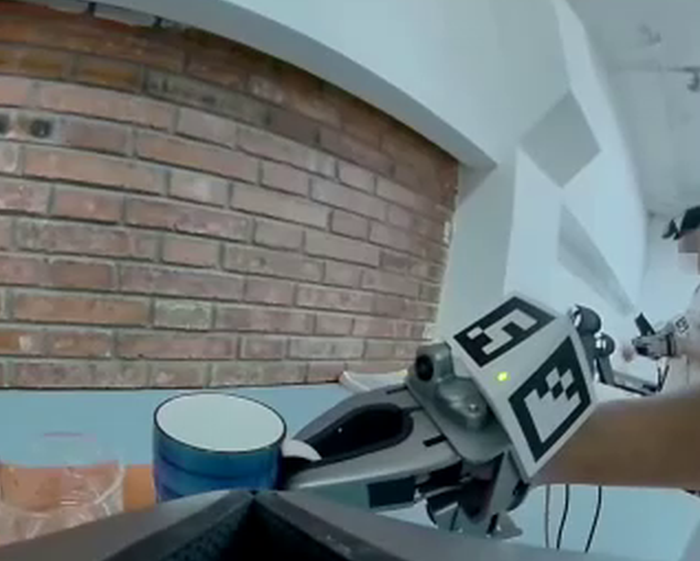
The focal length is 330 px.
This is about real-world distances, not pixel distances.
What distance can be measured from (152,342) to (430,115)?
76.2cm

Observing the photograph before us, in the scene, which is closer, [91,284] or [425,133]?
[91,284]

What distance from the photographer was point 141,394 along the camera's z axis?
0.468 meters

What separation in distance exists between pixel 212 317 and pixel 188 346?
0.071 metres

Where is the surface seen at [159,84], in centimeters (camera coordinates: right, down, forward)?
(-29.9, -35.4, 47.9)

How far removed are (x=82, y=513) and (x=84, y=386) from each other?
1.348ft

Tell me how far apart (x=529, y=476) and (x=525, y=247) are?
36.77 inches

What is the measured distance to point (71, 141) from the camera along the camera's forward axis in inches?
15.36

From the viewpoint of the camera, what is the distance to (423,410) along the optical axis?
0.214 meters

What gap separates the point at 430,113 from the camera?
0.758 m

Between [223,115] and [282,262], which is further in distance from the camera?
[282,262]

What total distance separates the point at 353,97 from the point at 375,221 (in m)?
0.294

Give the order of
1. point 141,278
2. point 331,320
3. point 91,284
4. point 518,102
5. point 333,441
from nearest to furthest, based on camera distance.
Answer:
point 333,441
point 91,284
point 141,278
point 331,320
point 518,102

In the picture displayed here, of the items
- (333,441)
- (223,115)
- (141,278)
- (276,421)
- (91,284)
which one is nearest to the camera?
(276,421)

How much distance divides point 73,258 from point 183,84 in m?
0.362

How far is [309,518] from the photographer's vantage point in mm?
80

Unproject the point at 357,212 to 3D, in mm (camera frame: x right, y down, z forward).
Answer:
(20, -159, 799)

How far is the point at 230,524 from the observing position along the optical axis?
0.250 ft

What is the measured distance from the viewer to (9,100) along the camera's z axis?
0.315 m

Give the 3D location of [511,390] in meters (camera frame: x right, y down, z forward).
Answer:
(0.087, 0.054, 0.171)

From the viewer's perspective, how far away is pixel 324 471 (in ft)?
0.556

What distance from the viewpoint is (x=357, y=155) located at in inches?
30.96

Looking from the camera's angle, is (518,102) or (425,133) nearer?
(425,133)
